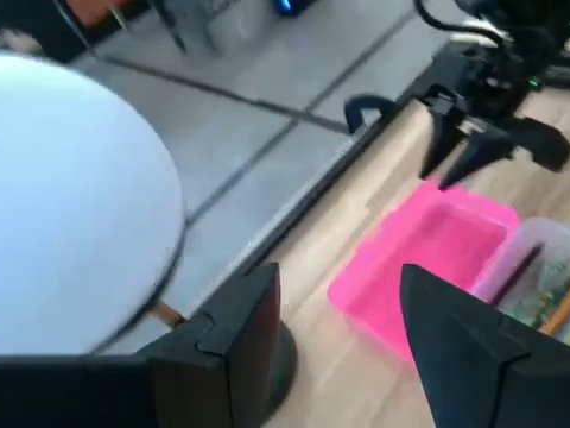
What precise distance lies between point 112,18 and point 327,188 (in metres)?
4.226

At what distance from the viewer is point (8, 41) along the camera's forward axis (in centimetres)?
309.6

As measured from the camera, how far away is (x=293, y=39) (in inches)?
124.87

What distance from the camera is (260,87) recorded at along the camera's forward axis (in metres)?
2.857

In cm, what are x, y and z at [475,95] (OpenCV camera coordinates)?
(18.3, -11.3, 35.6)

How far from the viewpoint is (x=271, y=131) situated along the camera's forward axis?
2.438 metres

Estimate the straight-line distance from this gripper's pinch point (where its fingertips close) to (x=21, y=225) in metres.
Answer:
0.170

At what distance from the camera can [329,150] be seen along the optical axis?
83.14 inches

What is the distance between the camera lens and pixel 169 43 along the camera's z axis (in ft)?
13.503

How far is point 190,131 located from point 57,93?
105.94 inches

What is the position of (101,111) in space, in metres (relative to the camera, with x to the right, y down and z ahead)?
(-0.108, -0.061, 0.234)

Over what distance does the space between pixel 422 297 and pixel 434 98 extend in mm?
391

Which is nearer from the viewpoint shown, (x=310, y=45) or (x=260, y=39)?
(x=310, y=45)

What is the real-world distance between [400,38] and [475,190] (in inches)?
96.76

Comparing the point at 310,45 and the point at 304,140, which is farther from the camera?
the point at 310,45

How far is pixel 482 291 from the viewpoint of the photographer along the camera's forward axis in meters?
0.415

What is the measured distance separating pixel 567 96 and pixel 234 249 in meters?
1.537

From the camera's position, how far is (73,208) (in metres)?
0.208

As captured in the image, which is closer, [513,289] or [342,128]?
[513,289]

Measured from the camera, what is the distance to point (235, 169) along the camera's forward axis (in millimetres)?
2308

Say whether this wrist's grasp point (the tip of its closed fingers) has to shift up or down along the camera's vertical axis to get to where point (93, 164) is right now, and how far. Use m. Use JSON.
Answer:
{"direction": "up", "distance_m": 0.048}

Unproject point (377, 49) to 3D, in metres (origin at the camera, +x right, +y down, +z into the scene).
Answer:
(0.638, -1.138, 2.622)

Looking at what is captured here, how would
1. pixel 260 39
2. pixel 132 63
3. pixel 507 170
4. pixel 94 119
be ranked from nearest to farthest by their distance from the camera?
pixel 94 119, pixel 507 170, pixel 260 39, pixel 132 63

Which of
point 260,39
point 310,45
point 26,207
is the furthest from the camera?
point 260,39

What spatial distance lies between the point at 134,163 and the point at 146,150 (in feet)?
0.046

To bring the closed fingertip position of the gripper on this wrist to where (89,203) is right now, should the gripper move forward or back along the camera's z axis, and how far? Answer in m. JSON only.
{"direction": "forward", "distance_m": 0.106}

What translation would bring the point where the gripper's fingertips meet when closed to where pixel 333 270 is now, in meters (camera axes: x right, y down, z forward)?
(0.048, 0.056, 0.406)
